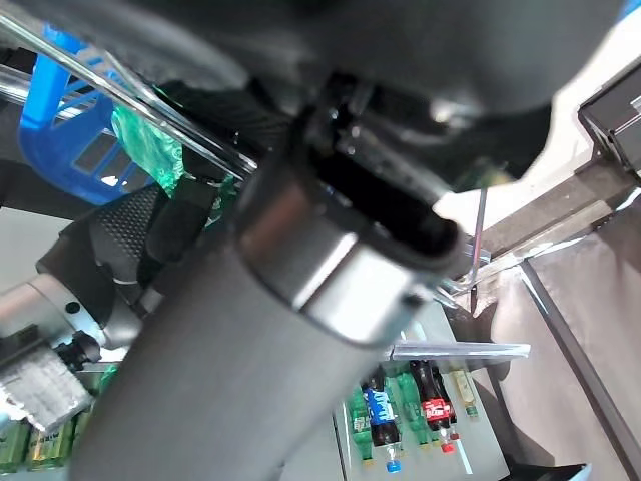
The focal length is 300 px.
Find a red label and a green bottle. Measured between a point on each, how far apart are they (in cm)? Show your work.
Red label: at (437, 410), depth: about 77.8 cm
Green bottle: at (14, 436), depth: about 46.6 cm
Difference across the image: about 79.3 cm
Depth difference = 77.8 - 46.6 = 31.2 cm
Distance = sqrt(difference across the image^2 + depth difference^2) = sqrt(79.3^2 + 31.2^2) = 85.2 cm
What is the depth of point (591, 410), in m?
1.187
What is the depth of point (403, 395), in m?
1.015
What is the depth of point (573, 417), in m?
1.227
